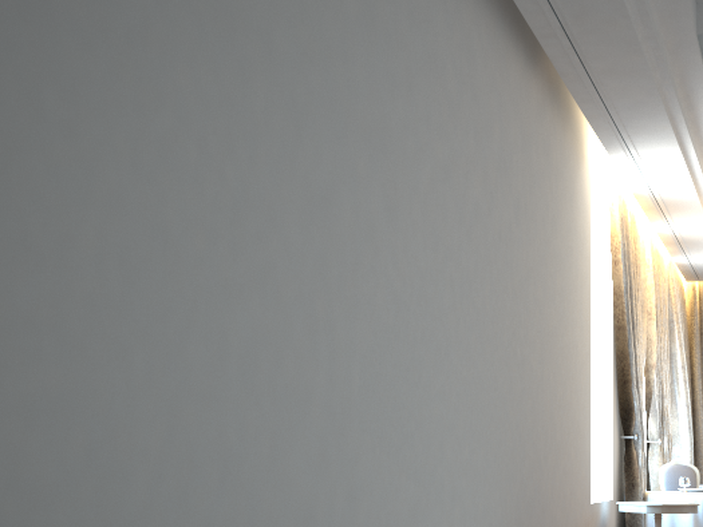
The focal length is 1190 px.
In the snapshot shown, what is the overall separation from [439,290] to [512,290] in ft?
5.72

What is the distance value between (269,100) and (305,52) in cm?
44

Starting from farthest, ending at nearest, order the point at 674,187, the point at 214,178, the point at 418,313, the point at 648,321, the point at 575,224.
the point at 648,321 > the point at 674,187 > the point at 575,224 > the point at 418,313 > the point at 214,178

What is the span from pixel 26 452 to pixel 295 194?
193 centimetres

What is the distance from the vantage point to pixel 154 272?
377 cm

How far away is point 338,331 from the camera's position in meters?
5.17

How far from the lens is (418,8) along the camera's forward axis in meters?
6.41

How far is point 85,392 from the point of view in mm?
3389

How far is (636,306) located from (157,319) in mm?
10046

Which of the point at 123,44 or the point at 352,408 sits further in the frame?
the point at 352,408

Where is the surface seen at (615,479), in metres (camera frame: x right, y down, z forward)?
(2.82, 2.31, 12.43)

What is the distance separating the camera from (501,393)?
785 centimetres

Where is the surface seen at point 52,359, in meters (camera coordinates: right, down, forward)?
(-0.79, 0.26, 3.26)

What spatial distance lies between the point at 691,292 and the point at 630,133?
8.81m

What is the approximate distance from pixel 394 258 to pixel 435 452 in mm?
1210

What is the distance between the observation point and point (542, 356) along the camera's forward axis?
913 centimetres

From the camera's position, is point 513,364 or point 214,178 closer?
point 214,178

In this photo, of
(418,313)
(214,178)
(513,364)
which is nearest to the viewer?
(214,178)

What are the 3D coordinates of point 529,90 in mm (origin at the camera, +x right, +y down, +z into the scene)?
(1346, -1309, 8961)

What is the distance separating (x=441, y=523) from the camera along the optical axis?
6484 mm

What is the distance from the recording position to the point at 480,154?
24.7 ft

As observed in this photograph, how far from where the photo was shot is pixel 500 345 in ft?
25.8

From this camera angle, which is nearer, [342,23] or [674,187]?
[342,23]
